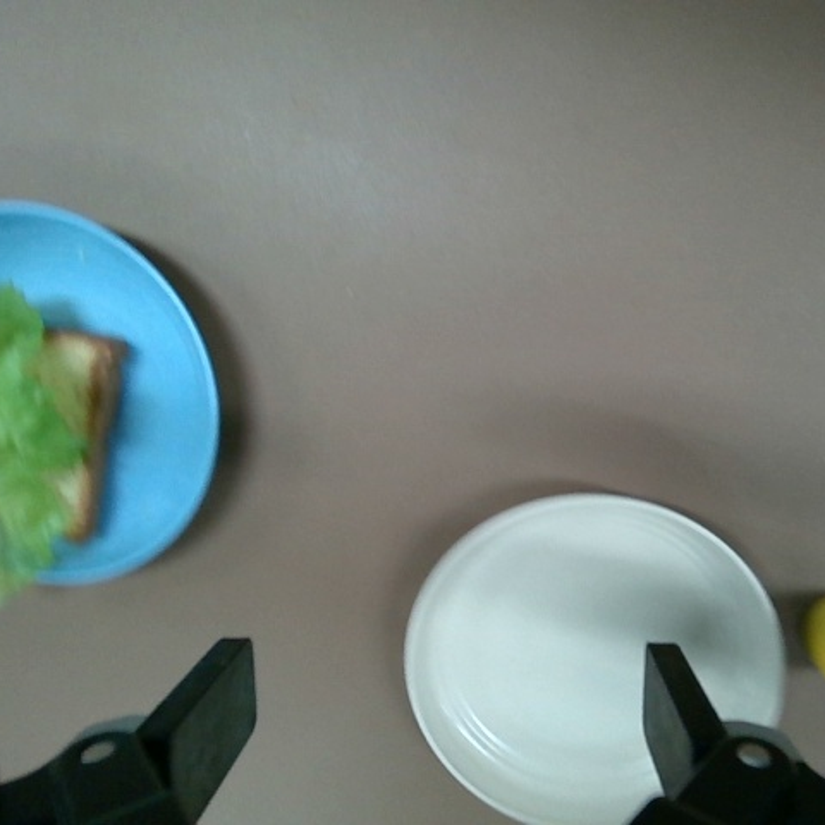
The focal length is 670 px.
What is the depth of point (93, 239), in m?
0.331
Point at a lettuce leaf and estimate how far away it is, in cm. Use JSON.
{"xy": [16, 408], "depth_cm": 32.7}
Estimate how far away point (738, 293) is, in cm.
33.7
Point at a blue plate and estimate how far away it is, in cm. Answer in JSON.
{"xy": [88, 282], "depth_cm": 34.9}
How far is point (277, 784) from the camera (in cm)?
40.6
